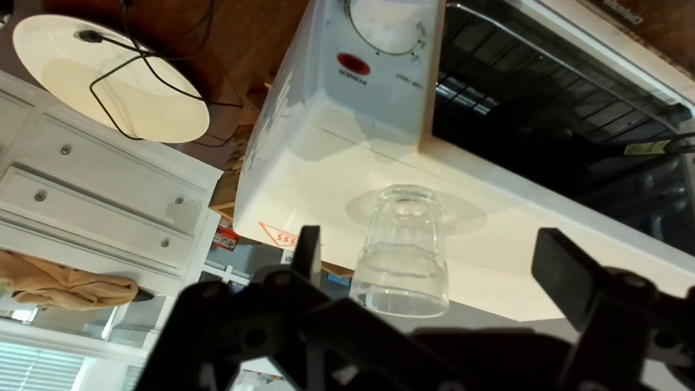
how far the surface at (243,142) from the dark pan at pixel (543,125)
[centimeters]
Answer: About 40.3 cm
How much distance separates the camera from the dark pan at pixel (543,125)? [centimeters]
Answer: About 32.8 cm
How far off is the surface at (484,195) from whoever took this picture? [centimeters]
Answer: About 22.2 cm
